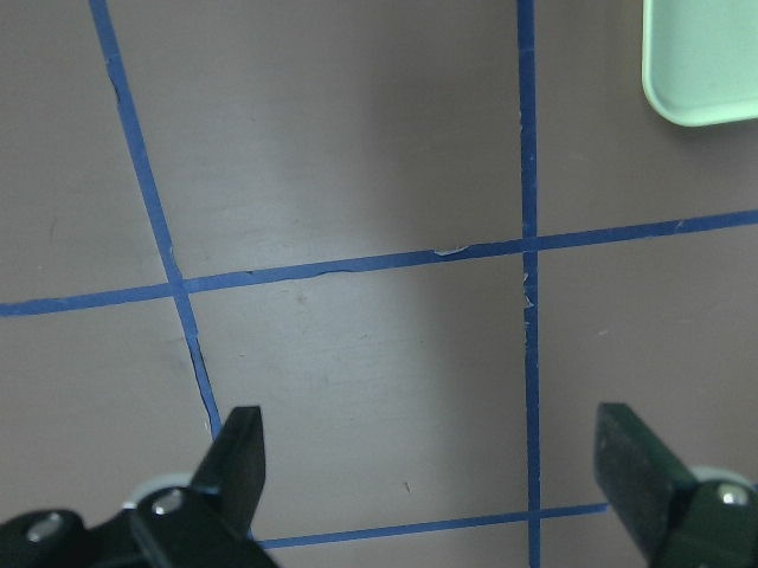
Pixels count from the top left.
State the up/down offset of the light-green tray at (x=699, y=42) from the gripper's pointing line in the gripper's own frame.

Estimate: 0.143 m up.

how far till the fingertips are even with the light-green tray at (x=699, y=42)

Approximately 0.205 m.

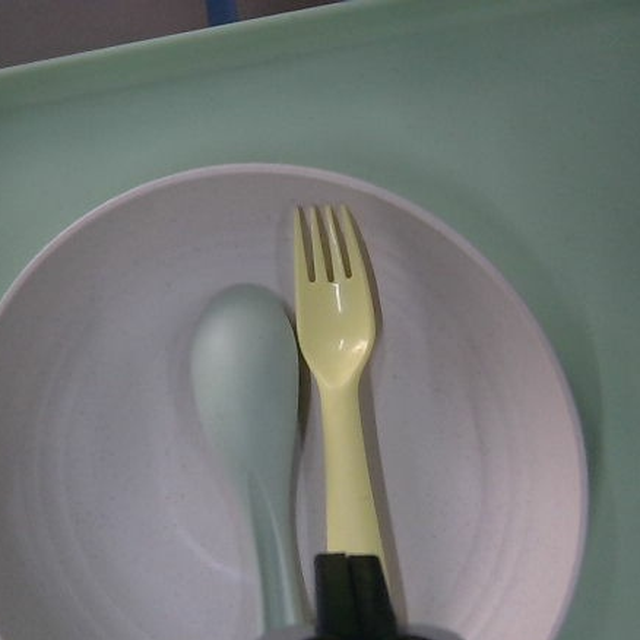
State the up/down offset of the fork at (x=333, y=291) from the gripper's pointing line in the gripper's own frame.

Estimate: 0.071 m up.

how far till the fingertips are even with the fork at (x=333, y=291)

Approximately 0.065 m.

